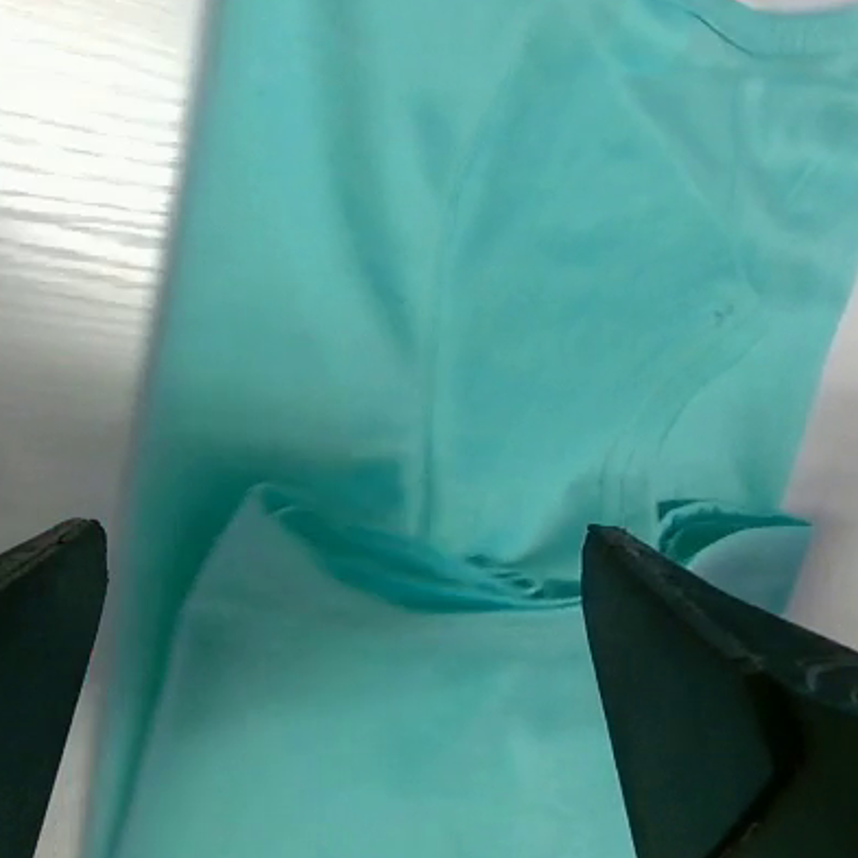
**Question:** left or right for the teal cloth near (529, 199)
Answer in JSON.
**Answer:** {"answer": "right"}

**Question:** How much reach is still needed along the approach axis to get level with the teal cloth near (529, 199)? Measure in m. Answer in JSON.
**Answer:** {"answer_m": 0.130}

